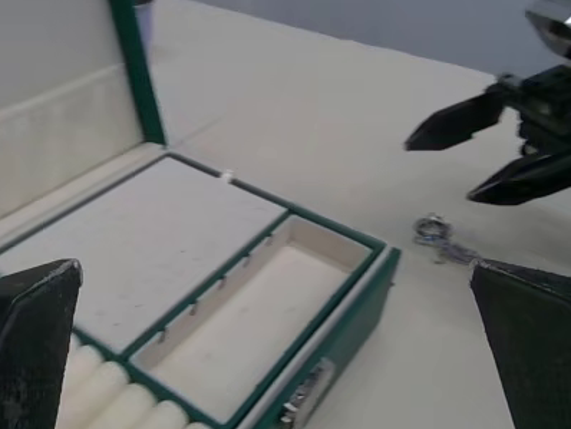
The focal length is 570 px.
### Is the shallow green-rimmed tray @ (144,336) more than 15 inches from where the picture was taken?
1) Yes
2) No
2

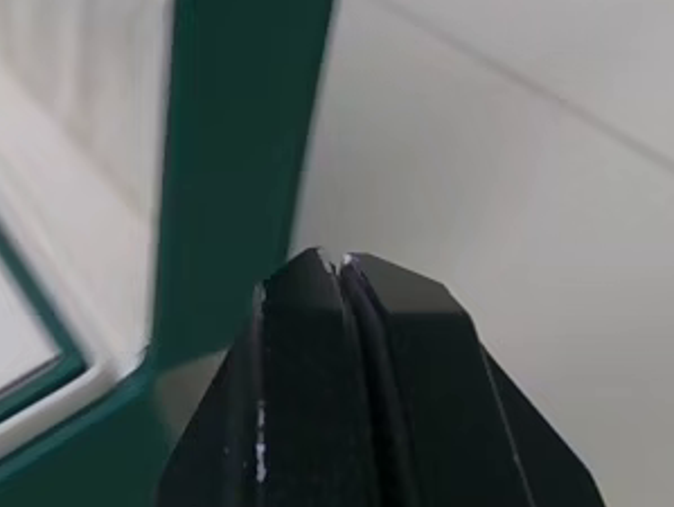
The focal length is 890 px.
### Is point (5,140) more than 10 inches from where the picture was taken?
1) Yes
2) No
2

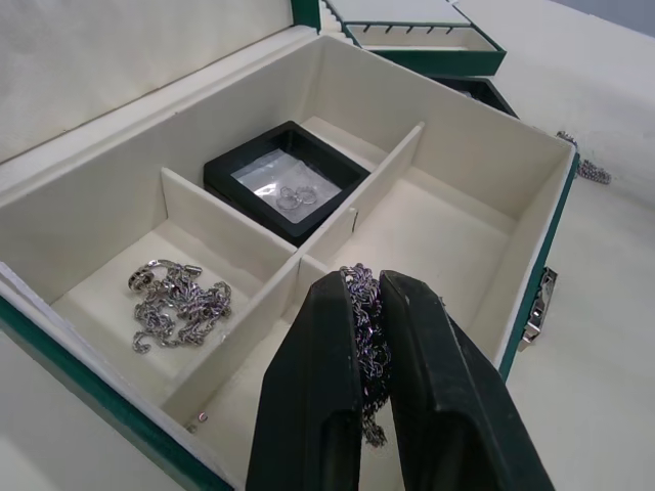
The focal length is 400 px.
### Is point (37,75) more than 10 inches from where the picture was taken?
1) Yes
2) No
2

